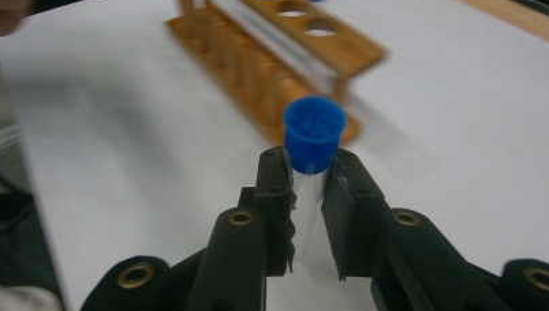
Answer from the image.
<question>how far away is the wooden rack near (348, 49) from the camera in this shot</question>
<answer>18.4 cm.</answer>
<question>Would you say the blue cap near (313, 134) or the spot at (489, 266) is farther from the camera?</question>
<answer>The spot at (489, 266).</answer>
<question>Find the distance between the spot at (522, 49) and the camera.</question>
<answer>31.8 cm.</answer>
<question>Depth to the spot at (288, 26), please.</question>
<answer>20.0 cm.</answer>
